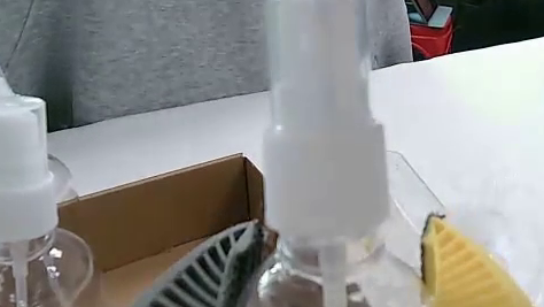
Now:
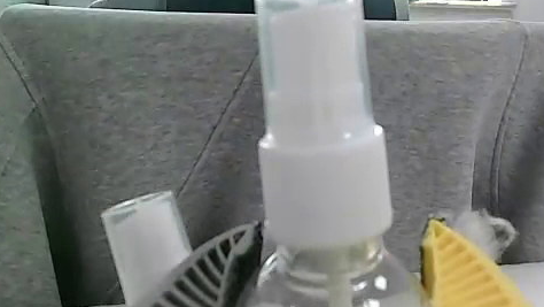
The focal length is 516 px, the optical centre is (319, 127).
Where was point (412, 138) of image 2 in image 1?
out of view
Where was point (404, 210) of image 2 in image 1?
[218, 47]
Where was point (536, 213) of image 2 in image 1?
hidden
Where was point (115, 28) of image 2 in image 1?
out of view
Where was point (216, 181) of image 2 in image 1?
[47, 35]
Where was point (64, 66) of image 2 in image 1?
out of view
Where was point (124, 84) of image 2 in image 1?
out of view
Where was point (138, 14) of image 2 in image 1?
out of view
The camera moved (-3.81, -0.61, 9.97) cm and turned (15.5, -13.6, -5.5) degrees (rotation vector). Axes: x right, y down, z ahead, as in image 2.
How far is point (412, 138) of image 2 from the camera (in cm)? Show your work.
In image 1: out of view, so can't triangulate
Depth by eye: about 36.5 cm
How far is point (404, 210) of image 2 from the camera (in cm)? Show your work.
In image 1: (218, 47)
Lens distortion: small
With the camera's turn undone = (218, 47) rotated by (-15.5, 13.6, 5.5) degrees = (344, 185)
Shift in x = 344 - 404 = -60 px
Pixels from centre = 344 - 319 = 25 px
Depth = (focal length * move right - pixels from centre * move ahead) / shift = (516 * (-3.81) - 25 * 9.97) / (-60) = (-1965.96 - 249.25) / (-60) = -2215.21 / (-60) = 36.9 cm
